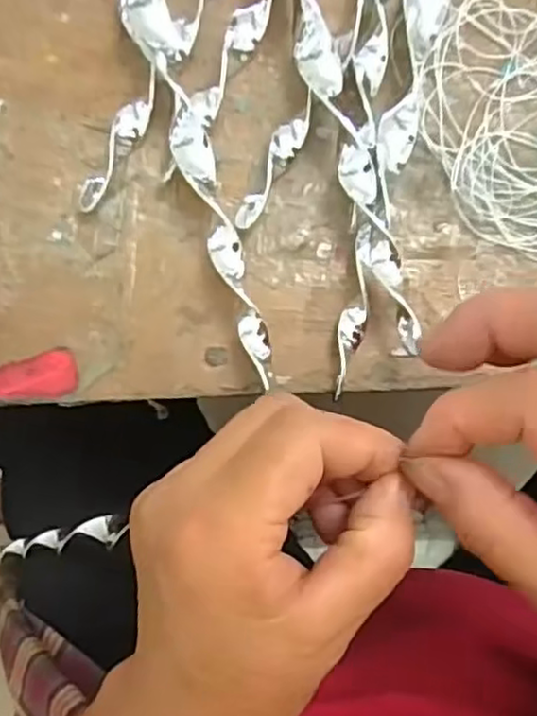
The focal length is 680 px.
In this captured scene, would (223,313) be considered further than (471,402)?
Yes

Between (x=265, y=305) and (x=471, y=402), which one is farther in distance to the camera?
(x=265, y=305)

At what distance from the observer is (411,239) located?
291mm

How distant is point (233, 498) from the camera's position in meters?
0.172

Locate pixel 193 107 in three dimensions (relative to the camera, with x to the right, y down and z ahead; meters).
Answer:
(-0.027, -0.092, 0.282)

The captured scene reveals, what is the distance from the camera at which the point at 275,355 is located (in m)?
0.286

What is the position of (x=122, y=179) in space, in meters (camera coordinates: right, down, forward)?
(-0.057, -0.068, 0.290)

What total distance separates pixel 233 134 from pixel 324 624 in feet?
0.659

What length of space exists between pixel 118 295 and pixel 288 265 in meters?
0.070

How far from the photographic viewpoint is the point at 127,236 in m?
0.289

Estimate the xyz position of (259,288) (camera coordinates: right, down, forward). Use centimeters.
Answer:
(-0.3, -2.6, 28.8)

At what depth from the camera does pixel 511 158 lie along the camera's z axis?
293mm

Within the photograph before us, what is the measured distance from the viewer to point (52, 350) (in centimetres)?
28.4

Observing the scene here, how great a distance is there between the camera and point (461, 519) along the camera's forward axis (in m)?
0.177

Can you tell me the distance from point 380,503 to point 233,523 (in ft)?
0.150

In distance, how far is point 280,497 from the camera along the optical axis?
0.172m

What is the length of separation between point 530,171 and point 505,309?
0.144 meters

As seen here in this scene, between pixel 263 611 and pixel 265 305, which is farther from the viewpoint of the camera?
pixel 265 305

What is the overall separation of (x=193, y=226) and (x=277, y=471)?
14.7 centimetres

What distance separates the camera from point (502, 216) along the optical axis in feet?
0.952

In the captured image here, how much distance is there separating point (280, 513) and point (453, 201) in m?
0.175
